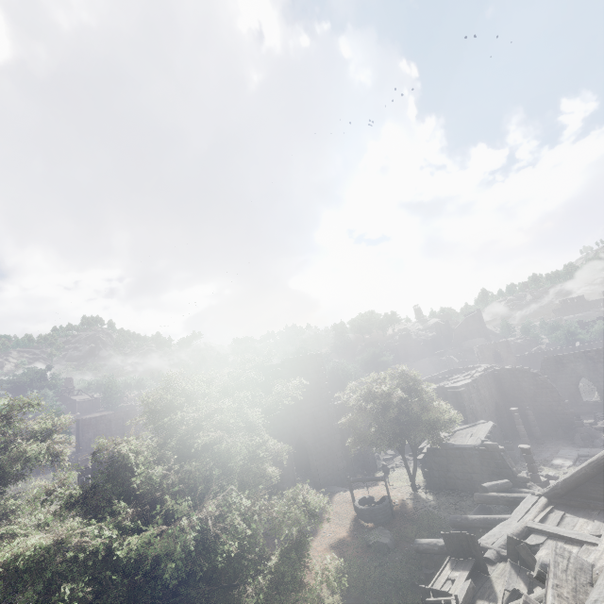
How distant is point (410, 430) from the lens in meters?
17.5

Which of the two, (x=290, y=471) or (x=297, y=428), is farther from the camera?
(x=297, y=428)

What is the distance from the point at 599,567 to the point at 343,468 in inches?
881

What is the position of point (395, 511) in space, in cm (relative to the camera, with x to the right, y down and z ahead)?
(520, 1164, 1673)

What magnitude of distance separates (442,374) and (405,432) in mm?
30857

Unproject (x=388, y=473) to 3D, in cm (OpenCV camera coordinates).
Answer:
(713, 1414, 2494)

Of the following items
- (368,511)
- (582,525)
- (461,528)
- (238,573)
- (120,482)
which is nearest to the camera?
(238,573)

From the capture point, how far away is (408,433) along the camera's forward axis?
60.7ft

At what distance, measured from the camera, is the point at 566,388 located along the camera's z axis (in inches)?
1438

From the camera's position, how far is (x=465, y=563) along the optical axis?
8289mm

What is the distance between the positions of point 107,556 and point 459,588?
8.07 meters

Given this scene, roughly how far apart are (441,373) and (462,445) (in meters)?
29.5

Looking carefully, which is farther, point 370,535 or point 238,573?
point 370,535

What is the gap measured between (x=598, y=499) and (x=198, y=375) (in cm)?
1539

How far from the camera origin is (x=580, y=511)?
10.5 m

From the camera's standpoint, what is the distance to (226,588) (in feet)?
25.0

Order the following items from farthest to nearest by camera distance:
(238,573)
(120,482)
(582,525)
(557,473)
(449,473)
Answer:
(557,473)
(449,473)
(582,525)
(120,482)
(238,573)

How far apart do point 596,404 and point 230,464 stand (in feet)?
148

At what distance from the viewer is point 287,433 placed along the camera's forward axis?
856 inches

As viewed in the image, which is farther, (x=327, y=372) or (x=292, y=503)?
(x=327, y=372)

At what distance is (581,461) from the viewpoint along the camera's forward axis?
78.2 feet

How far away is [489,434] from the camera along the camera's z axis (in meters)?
21.4

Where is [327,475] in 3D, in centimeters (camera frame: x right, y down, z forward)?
(196, 1305, 2277)
